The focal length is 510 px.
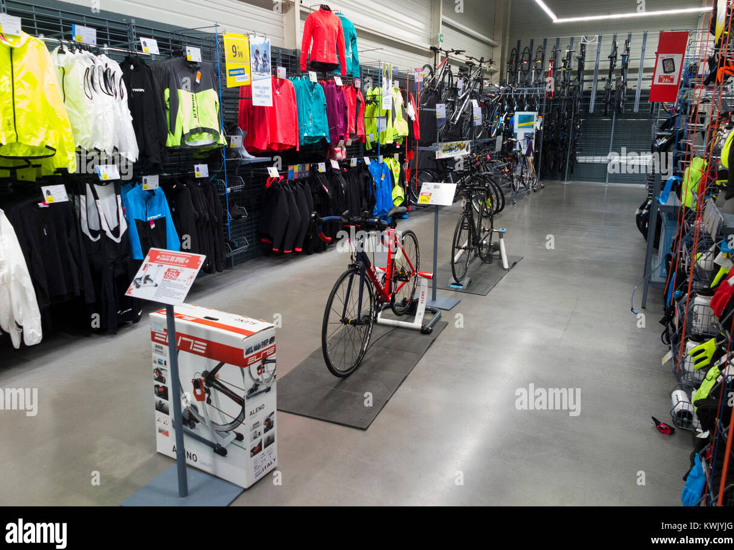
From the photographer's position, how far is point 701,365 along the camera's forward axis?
2.61 metres

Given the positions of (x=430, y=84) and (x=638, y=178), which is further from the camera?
(x=638, y=178)

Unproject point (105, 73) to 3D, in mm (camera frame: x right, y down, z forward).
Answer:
(-1983, -1526, 3852)

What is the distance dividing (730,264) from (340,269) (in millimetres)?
4131

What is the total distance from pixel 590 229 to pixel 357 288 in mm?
6128

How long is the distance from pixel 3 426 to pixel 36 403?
24 centimetres

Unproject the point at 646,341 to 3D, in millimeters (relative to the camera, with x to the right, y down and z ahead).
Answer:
(2206, 528, 4015)

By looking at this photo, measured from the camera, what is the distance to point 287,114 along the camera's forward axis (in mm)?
5763

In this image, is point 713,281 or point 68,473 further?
point 713,281

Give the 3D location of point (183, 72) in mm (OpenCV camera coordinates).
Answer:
(-1626, -1796, 4516)

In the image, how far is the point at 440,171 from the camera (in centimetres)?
992

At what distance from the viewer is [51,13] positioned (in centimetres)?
386

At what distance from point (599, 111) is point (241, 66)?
12474 mm

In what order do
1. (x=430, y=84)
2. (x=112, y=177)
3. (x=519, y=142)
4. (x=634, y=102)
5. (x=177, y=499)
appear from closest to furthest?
1. (x=177, y=499)
2. (x=112, y=177)
3. (x=430, y=84)
4. (x=519, y=142)
5. (x=634, y=102)

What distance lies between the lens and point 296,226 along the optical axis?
20.2 ft

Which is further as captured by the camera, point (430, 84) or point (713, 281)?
point (430, 84)

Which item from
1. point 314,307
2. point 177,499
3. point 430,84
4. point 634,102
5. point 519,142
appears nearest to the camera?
point 177,499

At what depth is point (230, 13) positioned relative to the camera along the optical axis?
19.6 feet

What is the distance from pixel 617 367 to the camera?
11.8 feet

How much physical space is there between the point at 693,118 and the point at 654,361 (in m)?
2.34

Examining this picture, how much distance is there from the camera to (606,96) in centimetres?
1344

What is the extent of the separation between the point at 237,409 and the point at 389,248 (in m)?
1.89
